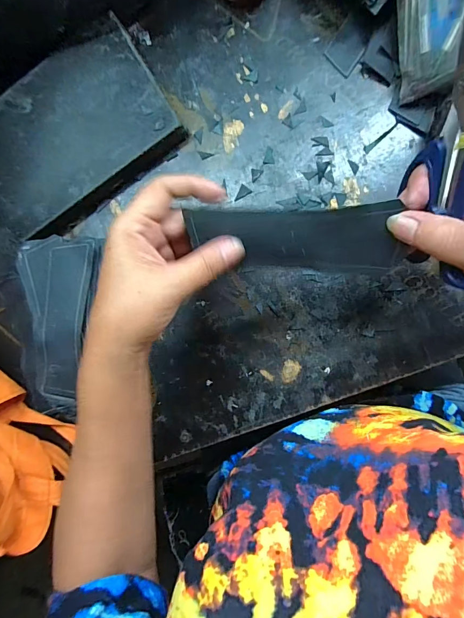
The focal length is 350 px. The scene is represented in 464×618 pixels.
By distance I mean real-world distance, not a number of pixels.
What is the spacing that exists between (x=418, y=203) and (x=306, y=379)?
0.607 feet

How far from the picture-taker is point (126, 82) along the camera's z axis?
34.8 cm

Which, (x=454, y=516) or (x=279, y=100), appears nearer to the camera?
(x=454, y=516)

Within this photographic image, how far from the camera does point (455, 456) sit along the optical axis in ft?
0.684

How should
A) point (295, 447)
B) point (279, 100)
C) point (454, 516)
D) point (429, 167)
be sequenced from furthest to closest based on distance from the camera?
point (279, 100) > point (295, 447) > point (429, 167) > point (454, 516)

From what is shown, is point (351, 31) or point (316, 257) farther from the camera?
point (351, 31)

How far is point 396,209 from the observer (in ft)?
0.725

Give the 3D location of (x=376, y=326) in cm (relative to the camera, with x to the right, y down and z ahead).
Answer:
(13.8, 1.8, 32.8)

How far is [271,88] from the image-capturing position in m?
0.347

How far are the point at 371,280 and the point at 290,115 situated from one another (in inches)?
6.86

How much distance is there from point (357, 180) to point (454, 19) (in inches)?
5.21

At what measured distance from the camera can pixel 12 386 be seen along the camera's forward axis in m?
0.364

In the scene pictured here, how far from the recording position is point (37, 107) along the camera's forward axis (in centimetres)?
36.4

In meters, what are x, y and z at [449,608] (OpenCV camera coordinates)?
(0.102, 0.141, 0.153)

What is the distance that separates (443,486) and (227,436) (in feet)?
0.669

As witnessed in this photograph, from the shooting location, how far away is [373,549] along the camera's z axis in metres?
0.187

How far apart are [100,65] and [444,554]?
1.516ft

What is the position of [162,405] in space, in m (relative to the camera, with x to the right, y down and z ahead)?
(-0.071, 0.102, 0.366)

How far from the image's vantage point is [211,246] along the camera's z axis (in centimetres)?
25.0

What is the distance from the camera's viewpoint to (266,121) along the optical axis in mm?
348

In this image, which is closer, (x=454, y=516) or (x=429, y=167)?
(x=454, y=516)

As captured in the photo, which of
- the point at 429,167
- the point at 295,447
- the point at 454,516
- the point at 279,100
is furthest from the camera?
the point at 279,100

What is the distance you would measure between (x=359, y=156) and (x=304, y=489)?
0.295 m
